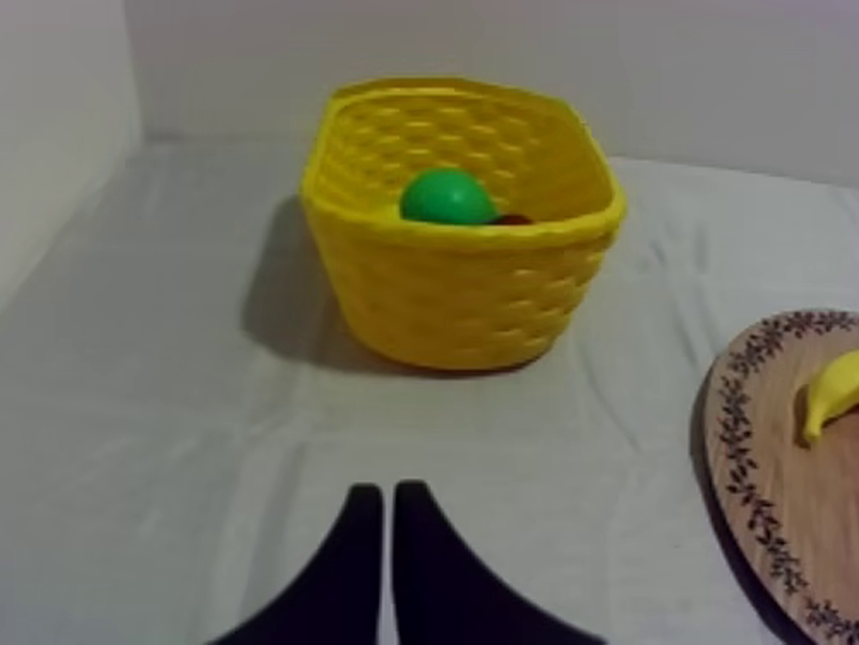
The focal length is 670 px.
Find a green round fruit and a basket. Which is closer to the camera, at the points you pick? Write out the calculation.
Green round fruit: at (446, 198), depth ≈ 43.2 cm
Basket: at (458, 294), depth ≈ 33.2 cm
Depths: 33.2 < 43.2
Closer: basket
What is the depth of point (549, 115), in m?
0.47
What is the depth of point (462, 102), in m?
0.50
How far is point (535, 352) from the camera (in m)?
0.38
